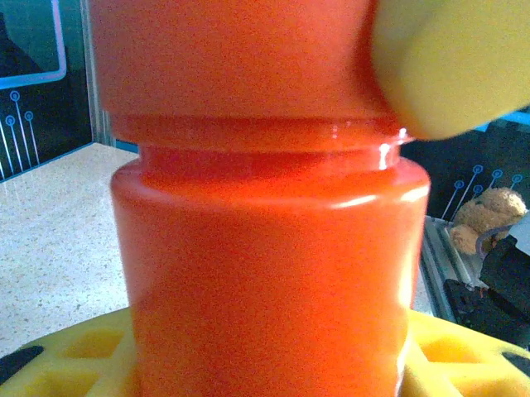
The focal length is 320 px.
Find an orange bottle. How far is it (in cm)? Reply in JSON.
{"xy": [269, 204], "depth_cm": 4.2}
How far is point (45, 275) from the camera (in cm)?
38.4
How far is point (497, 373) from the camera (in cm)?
5.5
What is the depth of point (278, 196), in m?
0.043
